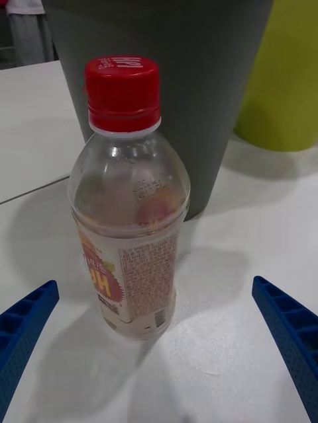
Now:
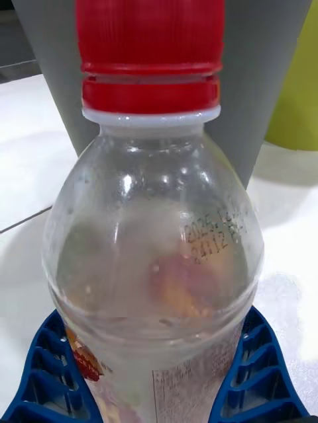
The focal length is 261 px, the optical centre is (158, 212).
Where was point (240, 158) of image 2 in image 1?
[207, 148]
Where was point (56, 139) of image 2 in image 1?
[61, 124]
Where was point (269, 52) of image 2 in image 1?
[226, 75]
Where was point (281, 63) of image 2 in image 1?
[237, 82]
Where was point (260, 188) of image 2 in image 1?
[232, 178]
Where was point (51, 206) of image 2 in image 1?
[55, 181]
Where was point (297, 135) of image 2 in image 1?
[268, 137]
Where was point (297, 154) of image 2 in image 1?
[267, 153]
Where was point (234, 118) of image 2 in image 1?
[201, 118]
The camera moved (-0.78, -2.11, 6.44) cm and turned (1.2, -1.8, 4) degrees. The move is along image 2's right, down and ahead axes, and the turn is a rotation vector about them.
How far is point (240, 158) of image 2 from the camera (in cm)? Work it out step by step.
In image 1: (207, 148)
Lens distortion: small
Without the rotation = (207, 148) rotated by (-1.2, 1.8, -4) degrees = (211, 150)
Parallax in x = 211 - 240 = -29 px
Pixels from centre = 211 - 158 = 53 px
Depth = (focal length * move right - pixels from centre * move ahead) / parallax = (261 * (-0.78) - 53 * 6.44) / (-29) = (-203.58 - 341.32) / (-29) = -544.9 / (-29) = 18.8 cm
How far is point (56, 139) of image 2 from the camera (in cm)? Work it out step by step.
In image 1: (61, 124)
Lens distortion: small
Without the rotation = (61, 124) rotated by (-1.2, 1.8, -4) degrees = (65, 138)
Parallax in x = 65 - 56 = 9 px, too small to triangulate
Estimated depth: about 45.3 cm
